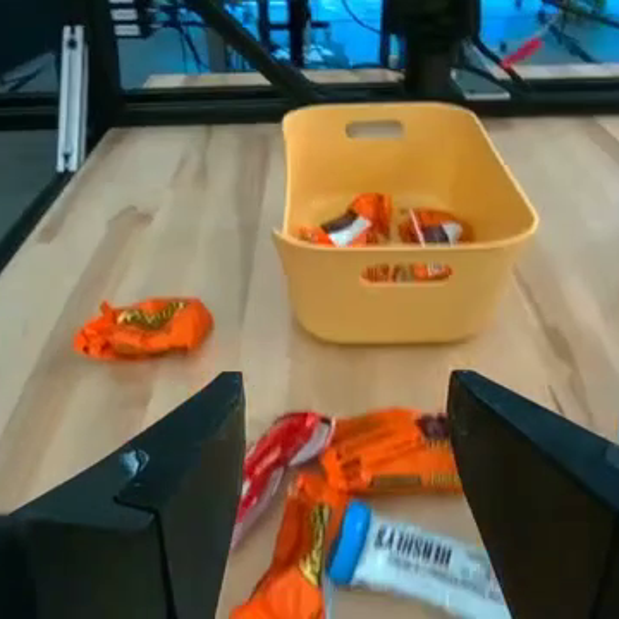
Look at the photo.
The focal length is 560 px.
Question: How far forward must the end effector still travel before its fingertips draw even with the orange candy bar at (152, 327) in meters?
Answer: 0.209

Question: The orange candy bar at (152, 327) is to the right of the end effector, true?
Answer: no

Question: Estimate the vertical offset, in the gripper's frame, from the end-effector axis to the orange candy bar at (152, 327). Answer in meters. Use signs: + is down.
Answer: 0.073

